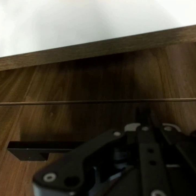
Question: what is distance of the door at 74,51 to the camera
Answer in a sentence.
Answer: In camera coordinates, the door at 74,51 has a depth of 8.3 inches.

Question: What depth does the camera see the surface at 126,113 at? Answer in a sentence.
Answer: Relative to the camera, the surface at 126,113 sits at a depth of 10.0 inches.

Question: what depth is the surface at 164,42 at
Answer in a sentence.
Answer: The picture puts the surface at 164,42 at a depth of 7.4 inches.

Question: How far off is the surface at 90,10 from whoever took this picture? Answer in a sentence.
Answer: From where the picture was taken, the surface at 90,10 is about 9.5 inches away.

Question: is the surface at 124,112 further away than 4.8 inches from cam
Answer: Yes.

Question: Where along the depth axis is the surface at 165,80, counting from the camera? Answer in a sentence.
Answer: The camera sees the surface at 165,80 at a depth of 10.8 inches.

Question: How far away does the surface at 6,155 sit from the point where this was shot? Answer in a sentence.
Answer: Measured from the camera, the surface at 6,155 is 9.8 inches away.

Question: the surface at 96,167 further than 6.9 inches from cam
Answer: No.

